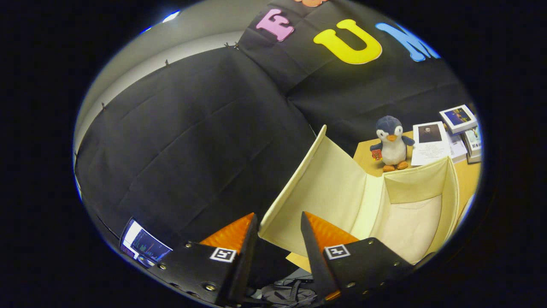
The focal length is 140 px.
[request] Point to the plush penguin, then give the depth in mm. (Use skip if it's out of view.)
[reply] (x=391, y=145), 385 mm
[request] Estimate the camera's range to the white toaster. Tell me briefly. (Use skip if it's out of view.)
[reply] skip
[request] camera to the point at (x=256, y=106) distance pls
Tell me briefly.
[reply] The point at (x=256, y=106) sits about 738 mm away.
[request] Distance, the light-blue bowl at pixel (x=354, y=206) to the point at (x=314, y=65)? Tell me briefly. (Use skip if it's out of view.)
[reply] skip
